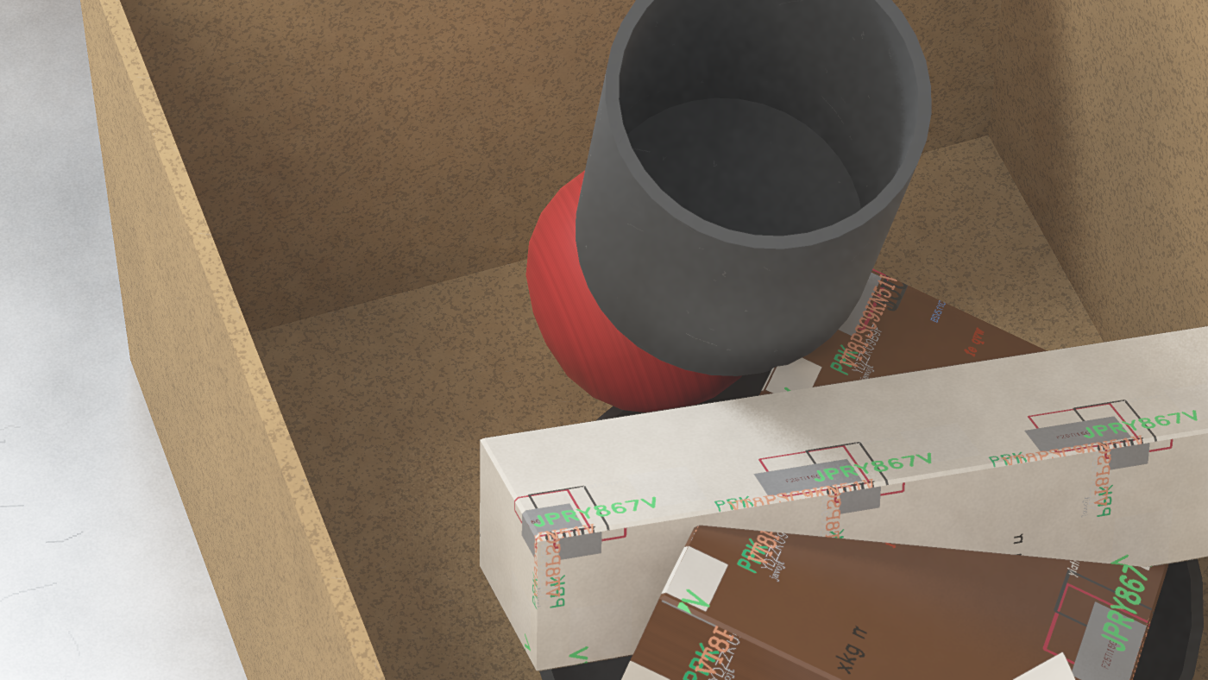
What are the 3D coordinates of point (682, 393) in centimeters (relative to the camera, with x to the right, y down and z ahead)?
(2.0, 1.3, 108.5)

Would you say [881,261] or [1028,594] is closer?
[1028,594]

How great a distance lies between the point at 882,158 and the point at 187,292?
0.554 ft

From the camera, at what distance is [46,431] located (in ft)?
3.85

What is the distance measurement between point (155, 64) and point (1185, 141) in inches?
10.36

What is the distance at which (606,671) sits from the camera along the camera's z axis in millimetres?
1094

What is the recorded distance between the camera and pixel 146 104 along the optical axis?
1018 mm

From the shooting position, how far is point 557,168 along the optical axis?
3.880ft

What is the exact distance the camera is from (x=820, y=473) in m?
0.98

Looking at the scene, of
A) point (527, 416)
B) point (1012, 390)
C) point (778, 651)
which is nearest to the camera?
point (778, 651)

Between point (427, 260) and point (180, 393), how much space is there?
0.12m

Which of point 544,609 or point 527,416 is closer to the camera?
point 544,609

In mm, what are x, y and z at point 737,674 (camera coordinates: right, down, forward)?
(30, 74, 949)

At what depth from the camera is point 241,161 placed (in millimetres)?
1137

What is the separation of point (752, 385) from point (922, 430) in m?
0.14

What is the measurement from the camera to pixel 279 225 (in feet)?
3.81

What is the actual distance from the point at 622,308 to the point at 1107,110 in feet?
0.60

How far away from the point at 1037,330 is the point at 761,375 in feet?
0.32

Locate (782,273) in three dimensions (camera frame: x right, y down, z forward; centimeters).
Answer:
(4.0, -1.5, 95.9)

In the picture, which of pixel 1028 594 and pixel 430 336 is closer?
pixel 1028 594

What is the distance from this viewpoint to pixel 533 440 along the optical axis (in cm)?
99.4

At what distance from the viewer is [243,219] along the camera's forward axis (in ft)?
3.79

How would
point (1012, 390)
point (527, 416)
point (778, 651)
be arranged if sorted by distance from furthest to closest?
point (527, 416), point (1012, 390), point (778, 651)
